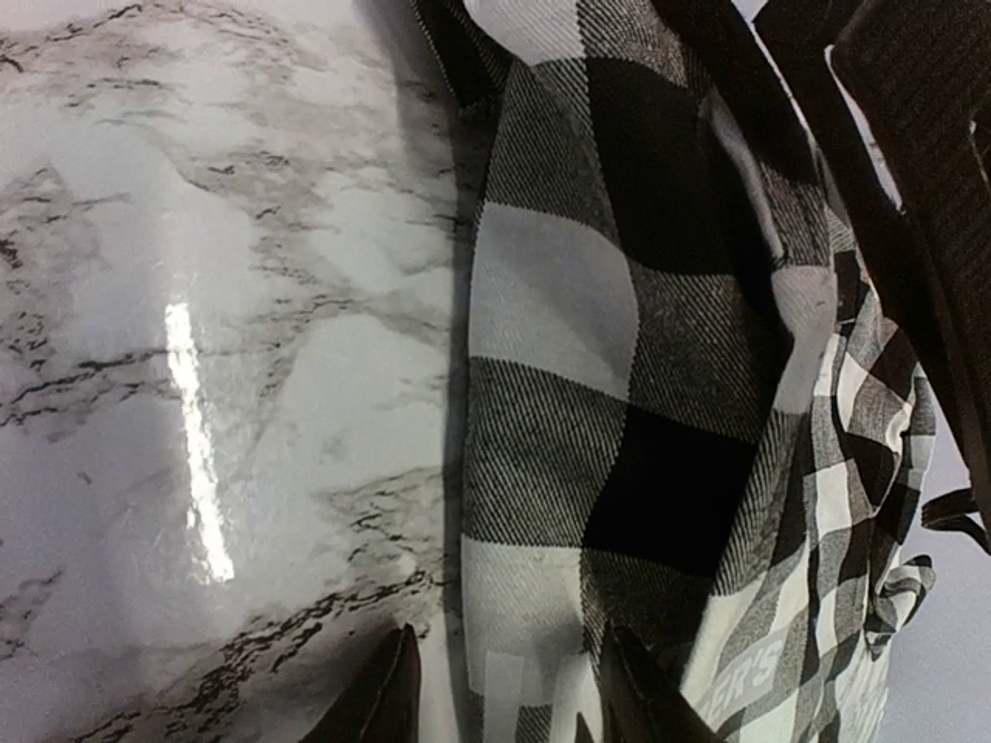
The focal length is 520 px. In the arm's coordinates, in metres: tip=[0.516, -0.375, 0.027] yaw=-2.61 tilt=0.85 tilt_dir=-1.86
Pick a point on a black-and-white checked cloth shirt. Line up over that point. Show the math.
Black-and-white checked cloth shirt: at (700, 441)
Where the gripper would land: (503, 650)
Error right in the image: about 0.030 m
Error up in the image: about 0.041 m
Image right, in the arm's axes = (cos(yaw), sin(yaw)) = (cos(-2.61), sin(-2.61)) = (-0.862, -0.507)
Image up, in the arm's axes = (-sin(yaw), cos(yaw)) = (0.507, -0.862)
Move = error right * image right + error up * image up = 0.030 * (-0.862, -0.507) + 0.041 * (0.507, -0.862) = (-0.005, -0.051) m
Goal = tip + move = (0.516, -0.375) + (-0.005, -0.051) = (0.511, -0.426) m
Distance to move = sqrt((-0.005)^2 + (-0.051)^2) = 0.051 m
Lined up before moving (within 0.02 m)? 0.051 >= 0.02, so no
